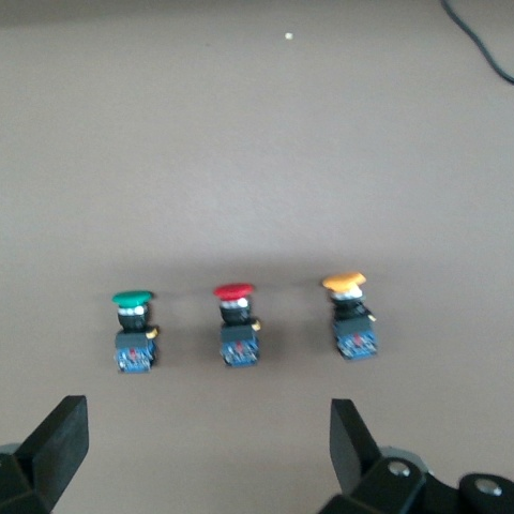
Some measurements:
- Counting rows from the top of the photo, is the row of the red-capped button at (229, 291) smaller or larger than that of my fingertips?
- smaller
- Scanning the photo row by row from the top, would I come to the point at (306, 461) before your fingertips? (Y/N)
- N
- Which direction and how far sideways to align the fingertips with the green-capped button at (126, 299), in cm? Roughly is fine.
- left 10 centimetres
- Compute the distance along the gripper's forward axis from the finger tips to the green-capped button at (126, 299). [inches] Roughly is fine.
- 10 inches
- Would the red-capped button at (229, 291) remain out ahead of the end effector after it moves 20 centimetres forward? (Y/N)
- Y
